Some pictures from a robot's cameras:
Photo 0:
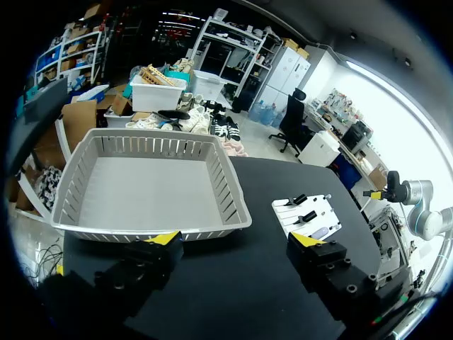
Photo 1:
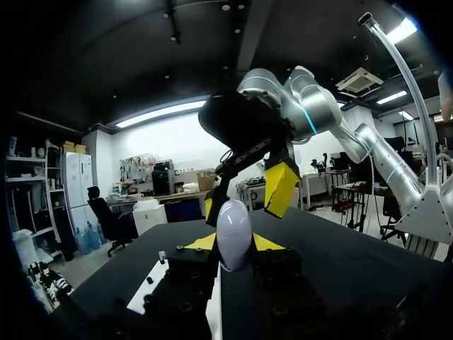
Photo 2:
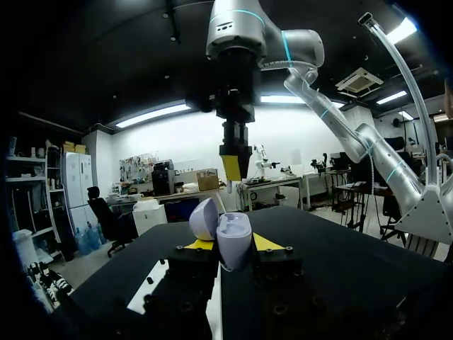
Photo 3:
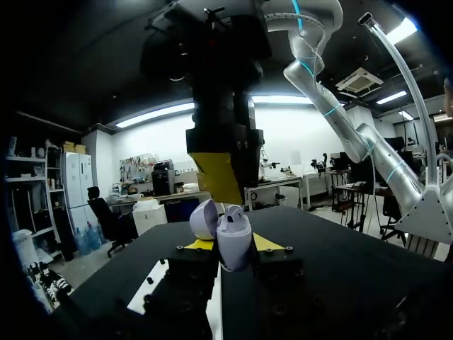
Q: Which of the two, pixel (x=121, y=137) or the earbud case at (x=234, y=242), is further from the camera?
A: pixel (x=121, y=137)
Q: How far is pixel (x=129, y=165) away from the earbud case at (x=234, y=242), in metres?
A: around 3.86 m
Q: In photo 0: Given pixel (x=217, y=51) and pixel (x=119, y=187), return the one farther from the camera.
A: pixel (x=217, y=51)
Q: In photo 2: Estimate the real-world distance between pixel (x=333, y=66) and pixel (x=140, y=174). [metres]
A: around 5.23 m
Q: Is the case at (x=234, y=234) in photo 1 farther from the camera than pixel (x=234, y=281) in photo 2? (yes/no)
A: no
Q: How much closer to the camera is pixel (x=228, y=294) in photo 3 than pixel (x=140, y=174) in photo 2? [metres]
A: 2.71 m
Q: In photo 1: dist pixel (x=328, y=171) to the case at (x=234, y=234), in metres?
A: around 3.09 m
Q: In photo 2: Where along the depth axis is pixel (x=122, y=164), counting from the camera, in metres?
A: around 2.91 m
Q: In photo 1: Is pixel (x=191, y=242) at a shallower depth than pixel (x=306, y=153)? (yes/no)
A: yes
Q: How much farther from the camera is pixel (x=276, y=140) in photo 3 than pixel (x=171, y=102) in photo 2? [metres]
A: 0.67 m
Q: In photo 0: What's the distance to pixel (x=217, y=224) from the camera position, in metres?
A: around 0.29 m
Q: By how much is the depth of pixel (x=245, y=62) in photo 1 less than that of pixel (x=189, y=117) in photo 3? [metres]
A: 1.03 m
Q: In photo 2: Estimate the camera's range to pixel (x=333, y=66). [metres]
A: around 2.24 m
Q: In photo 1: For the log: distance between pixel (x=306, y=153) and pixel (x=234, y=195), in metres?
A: around 1.98 m
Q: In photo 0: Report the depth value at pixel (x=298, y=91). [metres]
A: around 1.84 m
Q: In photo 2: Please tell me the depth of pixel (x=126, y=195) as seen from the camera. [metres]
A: around 2.49 m
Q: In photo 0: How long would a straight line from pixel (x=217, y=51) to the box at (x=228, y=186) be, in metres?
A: around 2.94 m
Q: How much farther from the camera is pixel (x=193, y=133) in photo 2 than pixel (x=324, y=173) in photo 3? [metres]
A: 0.48 m
